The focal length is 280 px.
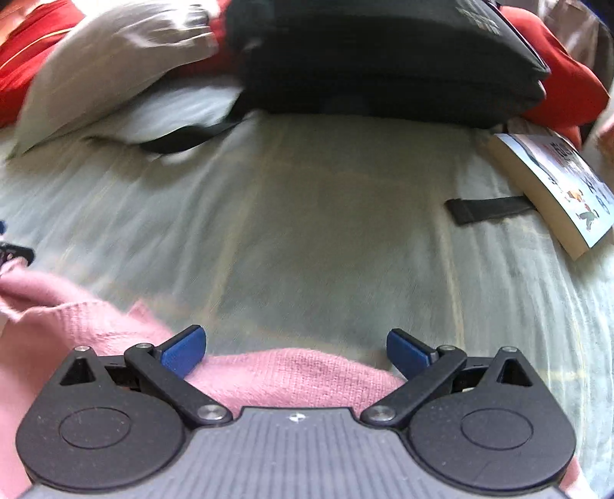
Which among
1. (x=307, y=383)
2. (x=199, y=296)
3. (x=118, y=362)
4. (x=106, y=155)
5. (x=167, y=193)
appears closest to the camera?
(x=118, y=362)

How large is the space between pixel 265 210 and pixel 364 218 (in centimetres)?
7.3

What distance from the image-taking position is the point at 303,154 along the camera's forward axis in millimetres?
244

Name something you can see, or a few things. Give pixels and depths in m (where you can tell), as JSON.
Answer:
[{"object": "bed", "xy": [326, 215], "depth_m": 0.205}, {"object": "book", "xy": [557, 192]}]

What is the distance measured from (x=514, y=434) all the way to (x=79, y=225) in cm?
30.6

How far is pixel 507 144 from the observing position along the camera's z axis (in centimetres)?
25.3

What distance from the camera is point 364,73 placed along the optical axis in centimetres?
20.2

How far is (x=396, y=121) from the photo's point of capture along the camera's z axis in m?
0.280

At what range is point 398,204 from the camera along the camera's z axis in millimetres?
213

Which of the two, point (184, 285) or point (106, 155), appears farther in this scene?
point (106, 155)

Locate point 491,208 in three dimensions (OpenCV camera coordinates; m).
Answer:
(0.181, -0.051, 0.219)

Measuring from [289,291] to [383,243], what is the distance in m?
0.074

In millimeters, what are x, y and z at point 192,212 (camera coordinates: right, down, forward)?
(-81, -39, 208)

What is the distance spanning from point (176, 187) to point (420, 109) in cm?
25.3

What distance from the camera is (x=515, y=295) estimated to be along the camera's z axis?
172 mm

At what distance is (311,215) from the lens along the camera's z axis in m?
0.205

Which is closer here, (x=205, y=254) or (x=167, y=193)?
(x=205, y=254)

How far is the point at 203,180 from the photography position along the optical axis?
0.228m
